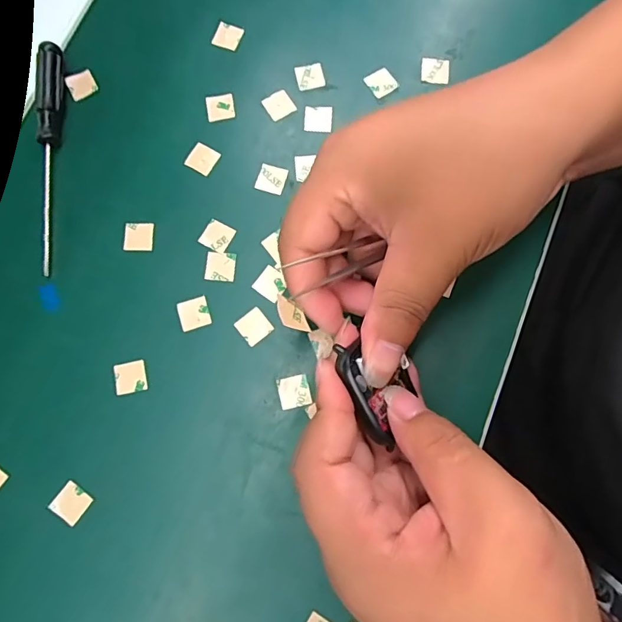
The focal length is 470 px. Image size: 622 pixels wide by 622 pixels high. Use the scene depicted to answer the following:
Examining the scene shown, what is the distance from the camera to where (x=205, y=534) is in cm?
22.3

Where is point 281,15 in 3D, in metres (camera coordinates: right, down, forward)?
(-0.017, -0.176, 0.281)

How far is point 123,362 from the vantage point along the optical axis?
9.48 inches

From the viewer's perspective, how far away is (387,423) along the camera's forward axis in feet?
0.637

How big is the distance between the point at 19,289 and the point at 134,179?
85 millimetres

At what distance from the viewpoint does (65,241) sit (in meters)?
0.254

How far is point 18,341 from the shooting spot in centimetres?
24.4

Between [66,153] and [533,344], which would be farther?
[533,344]

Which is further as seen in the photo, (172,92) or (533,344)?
(533,344)

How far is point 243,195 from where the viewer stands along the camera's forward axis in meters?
0.258

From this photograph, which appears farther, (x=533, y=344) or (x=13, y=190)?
(x=533, y=344)

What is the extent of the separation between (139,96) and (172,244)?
0.305ft

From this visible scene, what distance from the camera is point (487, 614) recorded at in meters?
0.146

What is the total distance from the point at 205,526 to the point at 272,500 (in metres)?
0.034

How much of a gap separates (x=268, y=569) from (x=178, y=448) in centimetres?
7.0

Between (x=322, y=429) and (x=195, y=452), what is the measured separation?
8.8cm

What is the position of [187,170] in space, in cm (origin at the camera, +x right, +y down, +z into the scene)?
(-6.8, -7.8, 26.2)

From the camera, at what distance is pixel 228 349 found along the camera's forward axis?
242mm

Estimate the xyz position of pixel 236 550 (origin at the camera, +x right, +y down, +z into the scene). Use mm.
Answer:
(-35, 112, 220)

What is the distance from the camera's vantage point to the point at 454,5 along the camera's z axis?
0.281 m

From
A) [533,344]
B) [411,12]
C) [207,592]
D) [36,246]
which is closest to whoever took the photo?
[207,592]

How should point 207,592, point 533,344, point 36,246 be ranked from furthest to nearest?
1. point 533,344
2. point 36,246
3. point 207,592
